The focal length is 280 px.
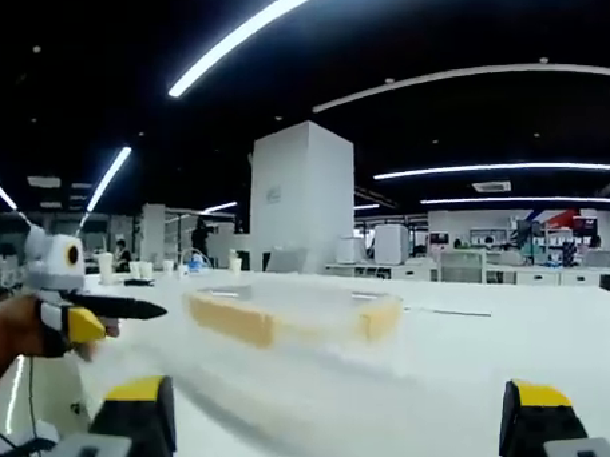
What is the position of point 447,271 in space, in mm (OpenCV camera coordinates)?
(1259, 366, 2257)

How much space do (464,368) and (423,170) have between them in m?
5.07

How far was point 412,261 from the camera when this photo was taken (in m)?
2.61

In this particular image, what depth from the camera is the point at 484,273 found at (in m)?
1.95

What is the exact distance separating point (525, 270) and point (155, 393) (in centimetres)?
251.9

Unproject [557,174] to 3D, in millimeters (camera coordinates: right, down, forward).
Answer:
(4936, -1297, 3894)

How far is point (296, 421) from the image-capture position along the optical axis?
0.530 ft

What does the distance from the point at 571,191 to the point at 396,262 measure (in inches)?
205.82

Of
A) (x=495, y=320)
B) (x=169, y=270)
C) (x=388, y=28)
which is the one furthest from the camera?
(x=388, y=28)

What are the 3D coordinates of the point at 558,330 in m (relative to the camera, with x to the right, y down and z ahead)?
(0.377, 0.142, 0.273)

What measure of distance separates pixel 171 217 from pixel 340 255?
4291 mm

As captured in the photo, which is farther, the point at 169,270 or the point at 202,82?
the point at 202,82

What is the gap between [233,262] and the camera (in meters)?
1.81

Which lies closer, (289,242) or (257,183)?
(289,242)

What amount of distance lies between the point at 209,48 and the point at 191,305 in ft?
8.78

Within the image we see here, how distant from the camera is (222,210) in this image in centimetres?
536.1

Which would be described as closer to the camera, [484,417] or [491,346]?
[484,417]

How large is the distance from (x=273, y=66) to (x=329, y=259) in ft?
7.66

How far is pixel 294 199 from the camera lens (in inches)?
135.58

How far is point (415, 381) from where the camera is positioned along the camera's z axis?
0.699ft

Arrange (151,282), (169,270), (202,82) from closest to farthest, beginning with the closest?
(151,282) < (169,270) < (202,82)

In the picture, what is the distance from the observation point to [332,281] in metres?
1.17

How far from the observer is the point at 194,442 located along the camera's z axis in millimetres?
128
